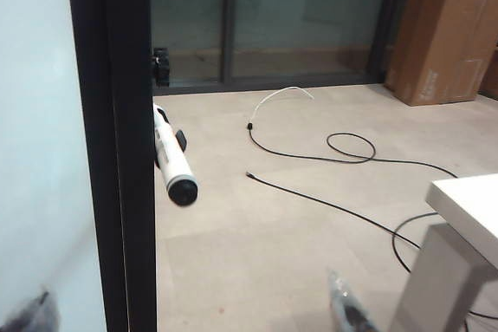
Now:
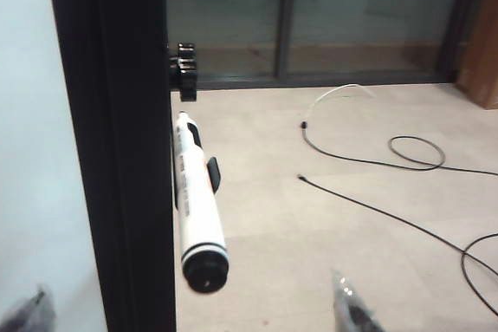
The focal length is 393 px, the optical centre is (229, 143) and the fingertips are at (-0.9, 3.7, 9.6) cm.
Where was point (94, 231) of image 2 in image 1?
[94, 184]
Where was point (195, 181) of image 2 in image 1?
[169, 143]
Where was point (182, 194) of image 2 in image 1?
[161, 152]
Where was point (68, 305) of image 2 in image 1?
[69, 254]
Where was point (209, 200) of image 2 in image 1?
[180, 154]
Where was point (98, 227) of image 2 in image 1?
[97, 180]
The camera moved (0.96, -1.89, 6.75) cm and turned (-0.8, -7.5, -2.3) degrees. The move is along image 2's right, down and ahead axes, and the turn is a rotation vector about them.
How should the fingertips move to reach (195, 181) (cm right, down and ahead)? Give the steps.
Match in image 1: (169, 143)
Lens distortion: small
Corrected for the turn = (169, 143) rotated by (0.8, 7.5, 2.3) degrees = (221, 136)
Shift in y = 136 - 181 = -45 px
Pixels from centre = 136 - 143 = -7 px
Depth = (focal length * move down - pixels from centre * move ahead) / shift = (393 * (-1.89) - (-7) * 6.75) / (-45) = (-742.77 - (-47.25)) / (-45) = -695.52 / (-45) = 15.5 cm
Right of the camera = (x - centre x) * depth / focal length = (195 - 229) * 15.5 / 393 = -1.3 cm
Down from the camera = (y - centre y) * depth / focal length = (181 - 143) * 15.5 / 393 = 1.5 cm
From the fingertips = (right, down, depth) - fingertips = (-1.3, 1.5, 15.5) - (-0.9, 3.7, 9.6) = (-0.4, -2.2, 5.9) cm
Between the fingers? no
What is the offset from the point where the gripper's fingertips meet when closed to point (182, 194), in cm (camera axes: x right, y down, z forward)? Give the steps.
Match in image 1: (161, 152)
Lens distortion: small
Corrected for the turn = (161, 152) rotated by (0.8, 7.5, 2.3) degrees = (213, 145)
Shift in y = 145 - 194 = -49 px
Pixels from centre = 145 - 143 = 2 px
Depth = (focal length * move down - pixels from centre * move ahead) / shift = (393 * (-1.89) - 2 * 6.75) / (-49) = (-742.77 - 13.5) / (-49) = -756.27 / (-49) = 15.4 cm
Right of the camera = (x - centre x) * depth / focal length = (182 - 229) * 15.4 / 393 = -1.8 cm
Down from the camera = (y - centre y) * depth / focal length = (194 - 143) * 15.4 / 393 = 2.0 cm
From the fingertips = (right, down, depth) - fingertips = (-1.8, 2.0, 15.4) - (-0.9, 3.7, 9.6) = (-0.9, -1.7, 5.8) cm
Between the fingers? no
